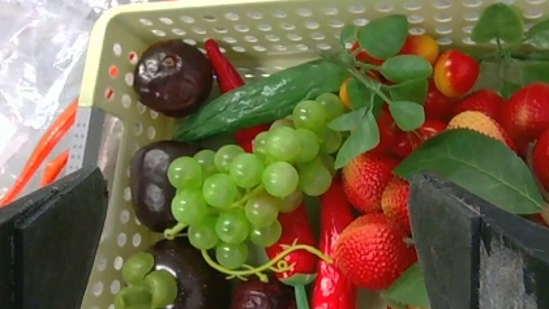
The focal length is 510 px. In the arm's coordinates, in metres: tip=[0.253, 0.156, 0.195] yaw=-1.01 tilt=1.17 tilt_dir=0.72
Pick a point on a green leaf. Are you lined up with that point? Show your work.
Green leaf: at (476, 161)
Spot straight below the gripper: (364, 213)
Gap right in the picture ≈ 0.059 m
Gap up in the picture ≈ 0.017 m
Picture right, in the arm's axes = (cos(yaw), sin(yaw)) = (cos(-1.01), sin(-1.01)) = (0.532, -0.847)
Picture up, in the arm's axes = (-sin(yaw), cos(yaw)) = (0.847, 0.532)
Move = gap right · picture right + gap up · picture up = 0.059 · (0.532, -0.847) + 0.017 · (0.847, 0.532) = (0.046, -0.041) m
New position = tip + move = (0.253, 0.156) + (0.046, -0.041) = (0.299, 0.115) m
Distance to move = √(0.046² + (-0.041)²) = 0.062 m
Lined up (within 0.02 m)? 0.062 ≥ 0.02, so no
